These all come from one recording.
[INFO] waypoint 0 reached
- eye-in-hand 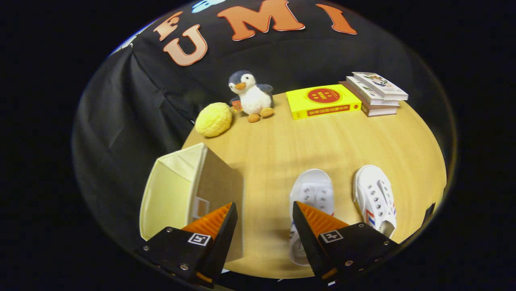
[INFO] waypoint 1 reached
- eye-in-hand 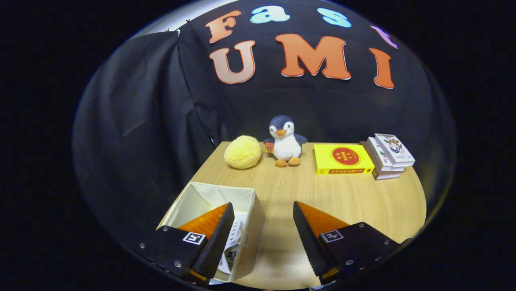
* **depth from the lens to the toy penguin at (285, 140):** 508 millimeters.
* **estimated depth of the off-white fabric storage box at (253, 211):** 236 millimeters.
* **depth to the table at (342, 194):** 367 millimeters.
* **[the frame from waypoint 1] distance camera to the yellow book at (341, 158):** 472 millimeters.
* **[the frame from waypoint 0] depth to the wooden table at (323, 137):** 342 millimeters.
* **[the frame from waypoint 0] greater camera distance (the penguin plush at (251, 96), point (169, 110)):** Point (169, 110).
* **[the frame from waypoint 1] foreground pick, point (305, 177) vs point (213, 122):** Point (305, 177).
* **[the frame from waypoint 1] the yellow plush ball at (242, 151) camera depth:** 508 millimeters.
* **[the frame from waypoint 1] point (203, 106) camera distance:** 835 millimeters.
